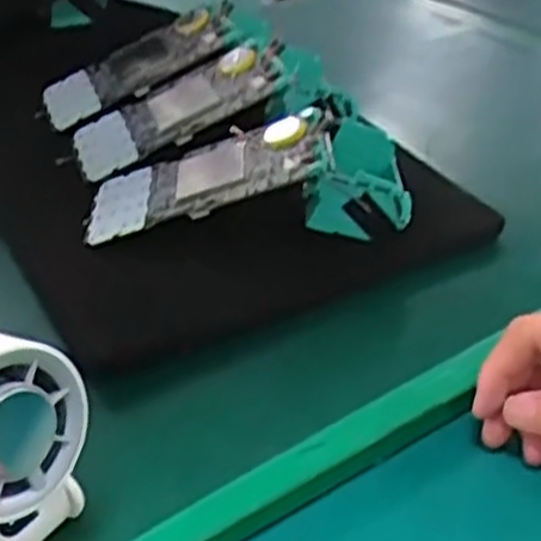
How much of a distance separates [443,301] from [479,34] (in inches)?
13.18

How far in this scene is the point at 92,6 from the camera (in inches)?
29.81

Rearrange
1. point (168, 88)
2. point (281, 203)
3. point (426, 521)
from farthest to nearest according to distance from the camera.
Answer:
point (168, 88)
point (281, 203)
point (426, 521)

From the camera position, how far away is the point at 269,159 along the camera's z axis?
1.578 feet

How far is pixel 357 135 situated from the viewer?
51.2cm

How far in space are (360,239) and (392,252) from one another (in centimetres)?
2.1

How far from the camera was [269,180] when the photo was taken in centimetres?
46.5

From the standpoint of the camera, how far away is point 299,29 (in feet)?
2.77

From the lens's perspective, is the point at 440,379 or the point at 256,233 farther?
the point at 256,233

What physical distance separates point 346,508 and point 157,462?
0.273 feet

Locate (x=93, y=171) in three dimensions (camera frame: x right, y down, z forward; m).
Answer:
(-0.107, -0.060, 0.541)

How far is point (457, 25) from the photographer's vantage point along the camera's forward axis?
0.76 meters

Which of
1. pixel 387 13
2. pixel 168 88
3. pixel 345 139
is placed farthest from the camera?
pixel 387 13

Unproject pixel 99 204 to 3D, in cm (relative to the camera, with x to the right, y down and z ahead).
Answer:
(-9.7, -3.7, 50.6)

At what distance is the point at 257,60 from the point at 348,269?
162mm

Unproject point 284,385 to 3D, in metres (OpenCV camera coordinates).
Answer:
(0.007, 0.055, 0.428)

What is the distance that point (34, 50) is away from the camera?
74.8cm

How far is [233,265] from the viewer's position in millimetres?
452

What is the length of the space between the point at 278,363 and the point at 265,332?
0.069 ft

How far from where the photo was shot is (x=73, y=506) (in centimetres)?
34.2

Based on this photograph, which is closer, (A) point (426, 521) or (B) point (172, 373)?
(A) point (426, 521)

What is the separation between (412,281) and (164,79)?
22.1cm

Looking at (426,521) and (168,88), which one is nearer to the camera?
(426,521)
